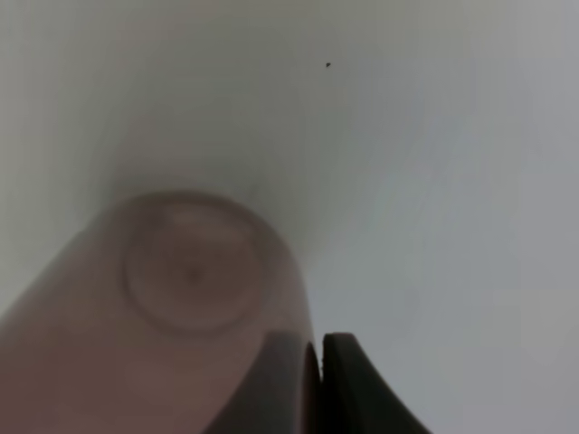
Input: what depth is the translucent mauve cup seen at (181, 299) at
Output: roughly 16.5 cm
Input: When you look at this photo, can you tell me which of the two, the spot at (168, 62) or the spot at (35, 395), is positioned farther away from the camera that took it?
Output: the spot at (35, 395)
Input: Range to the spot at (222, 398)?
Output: roughly 18.0 cm
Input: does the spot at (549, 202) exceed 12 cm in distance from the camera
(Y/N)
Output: Y
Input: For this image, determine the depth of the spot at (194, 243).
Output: roughly 15.9 cm
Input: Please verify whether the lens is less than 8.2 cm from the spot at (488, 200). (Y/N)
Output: N
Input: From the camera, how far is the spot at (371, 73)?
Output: roughly 14.4 cm
